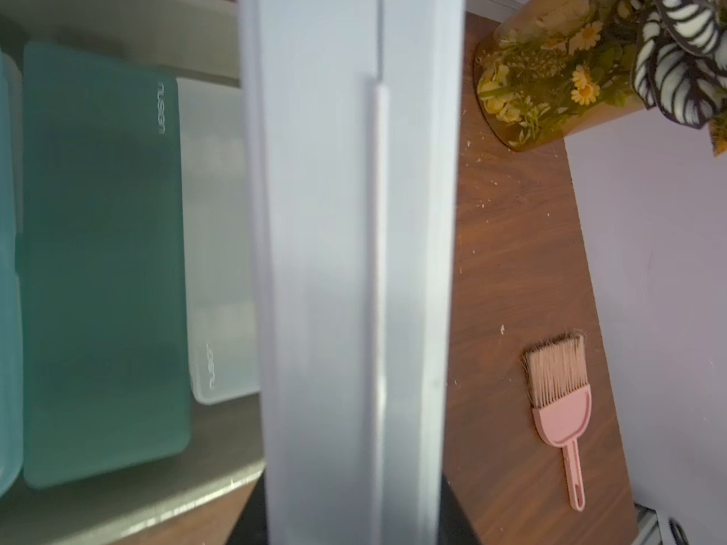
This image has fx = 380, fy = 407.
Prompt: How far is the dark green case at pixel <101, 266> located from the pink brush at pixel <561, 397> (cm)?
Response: 50.9 cm

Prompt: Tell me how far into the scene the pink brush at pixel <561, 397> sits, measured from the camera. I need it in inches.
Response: 18.6 in

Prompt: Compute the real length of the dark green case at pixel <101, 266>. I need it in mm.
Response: 200 mm

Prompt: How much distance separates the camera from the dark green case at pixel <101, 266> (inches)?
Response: 7.5 in

